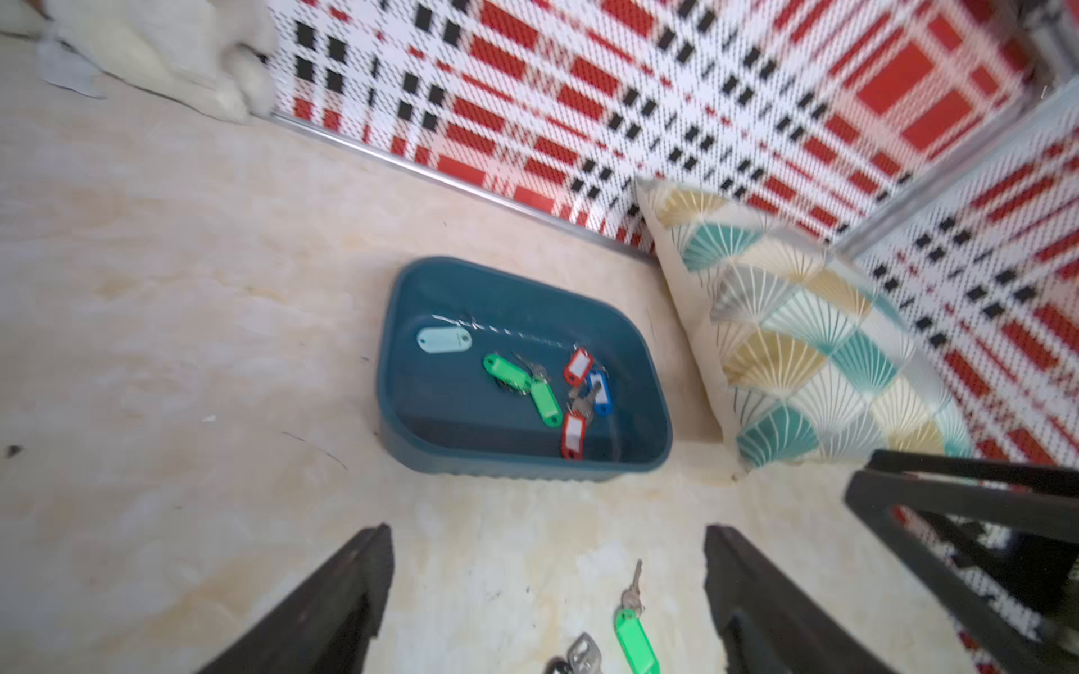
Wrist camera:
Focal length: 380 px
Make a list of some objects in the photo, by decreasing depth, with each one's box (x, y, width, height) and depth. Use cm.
1. red key tag: [564, 348, 29, 39], 40.0 cm
2. shell pattern pillow: [637, 180, 335, 287], 37.4 cm
3. green key tag: [530, 379, 33, 49], 36.3 cm
4. red key tag: [561, 412, 25, 49], 36.3 cm
5. green key tag: [483, 353, 49, 40], 35.4 cm
6. white plush toy: [0, 0, 277, 122], 31.9 cm
7. dark blue plastic bin: [377, 257, 295, 223], 31.1 cm
8. metal key: [621, 559, 23, 58], 30.1 cm
9. green key tag: [615, 609, 45, 65], 27.6 cm

